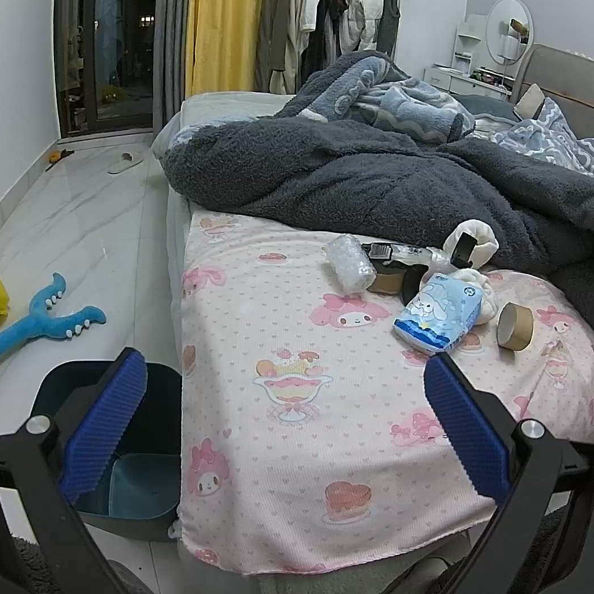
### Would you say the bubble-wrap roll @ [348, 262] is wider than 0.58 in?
yes

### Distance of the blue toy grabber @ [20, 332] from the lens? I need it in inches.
27.8 in

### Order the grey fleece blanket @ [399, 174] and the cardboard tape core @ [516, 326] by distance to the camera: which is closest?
the cardboard tape core

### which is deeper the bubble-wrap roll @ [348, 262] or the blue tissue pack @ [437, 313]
the bubble-wrap roll

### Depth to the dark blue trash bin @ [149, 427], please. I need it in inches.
20.5 in

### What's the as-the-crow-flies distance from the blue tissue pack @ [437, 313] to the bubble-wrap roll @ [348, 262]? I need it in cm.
9.8 cm

